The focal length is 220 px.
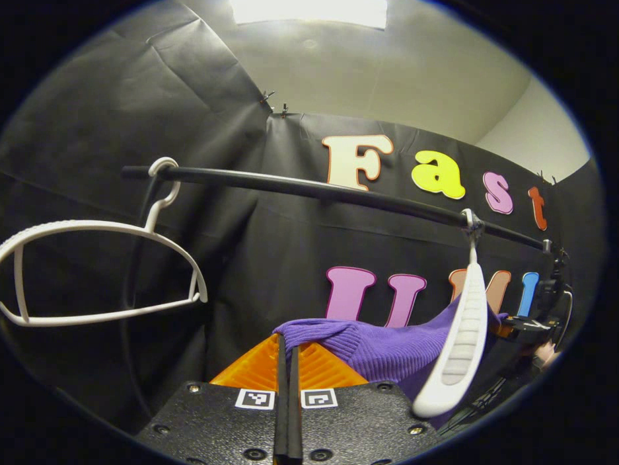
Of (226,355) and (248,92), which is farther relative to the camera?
(248,92)

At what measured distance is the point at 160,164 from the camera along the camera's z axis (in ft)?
0.504

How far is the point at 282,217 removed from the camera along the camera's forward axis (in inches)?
25.26

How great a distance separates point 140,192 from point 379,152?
0.740 m

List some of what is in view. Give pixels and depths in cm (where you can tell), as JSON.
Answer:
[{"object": "purple sweater", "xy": [388, 344]}, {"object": "empty hanger", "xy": [91, 272]}, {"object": "white hanger", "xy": [458, 344]}, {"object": "black rail", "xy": [329, 190], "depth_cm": 18.5}]

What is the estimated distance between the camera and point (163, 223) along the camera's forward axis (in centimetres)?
33.8

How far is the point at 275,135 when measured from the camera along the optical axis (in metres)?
0.797

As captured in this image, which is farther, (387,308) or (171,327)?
(387,308)

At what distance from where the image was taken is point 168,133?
31.6 centimetres

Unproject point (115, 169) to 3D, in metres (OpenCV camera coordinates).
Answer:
(-0.303, -0.119, 0.214)

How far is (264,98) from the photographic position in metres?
0.751

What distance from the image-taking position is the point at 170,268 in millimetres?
363

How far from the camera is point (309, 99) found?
3.116ft

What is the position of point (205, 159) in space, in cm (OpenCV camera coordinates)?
(-25.1, -20.8, 44.6)

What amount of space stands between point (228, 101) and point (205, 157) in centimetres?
27.0

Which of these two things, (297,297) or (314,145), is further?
(314,145)

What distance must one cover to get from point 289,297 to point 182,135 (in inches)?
21.61
